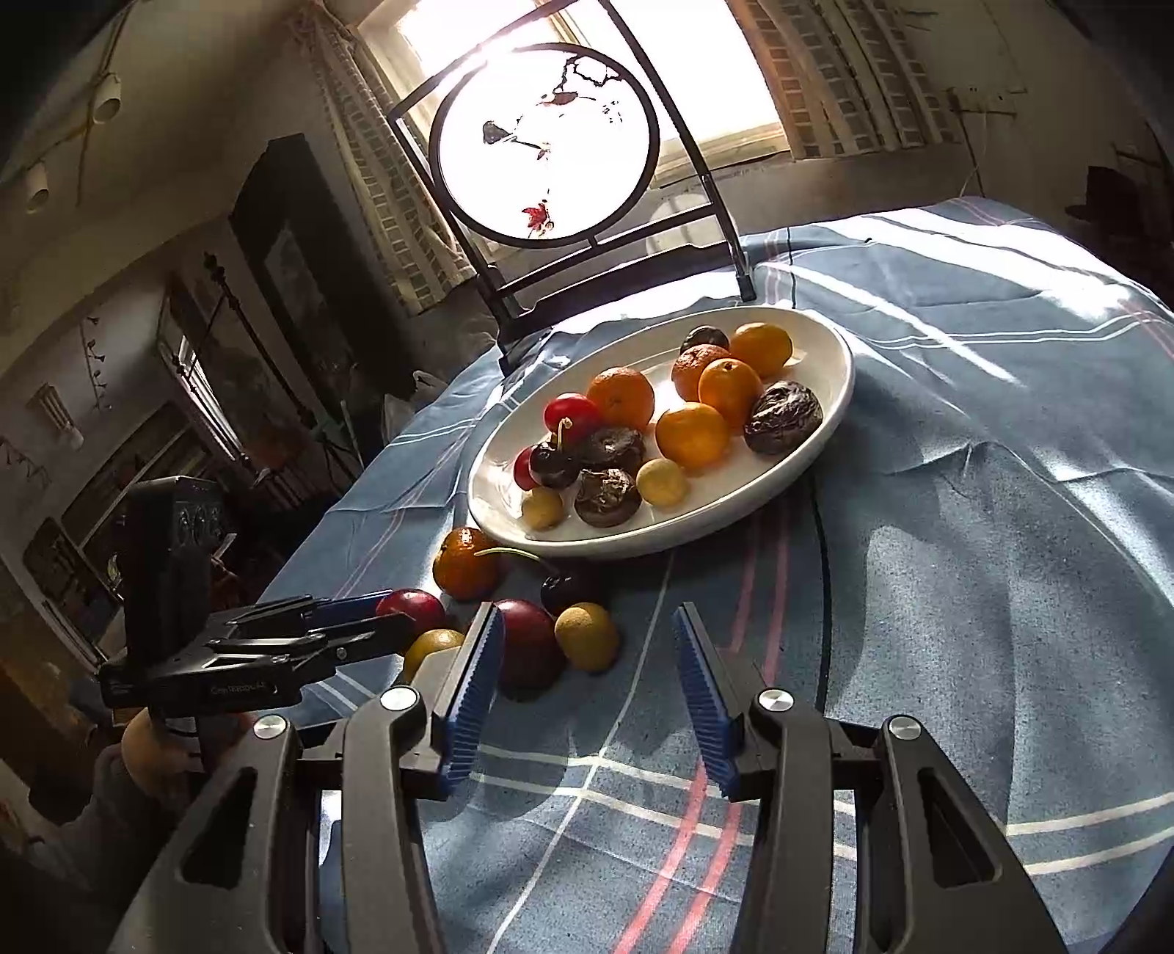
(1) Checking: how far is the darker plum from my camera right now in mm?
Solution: 182 mm
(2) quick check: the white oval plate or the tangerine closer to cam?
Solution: the white oval plate
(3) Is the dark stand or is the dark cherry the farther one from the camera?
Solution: the dark stand
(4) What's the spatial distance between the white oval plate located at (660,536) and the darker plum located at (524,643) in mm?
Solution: 72 mm
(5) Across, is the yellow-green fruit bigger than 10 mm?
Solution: yes
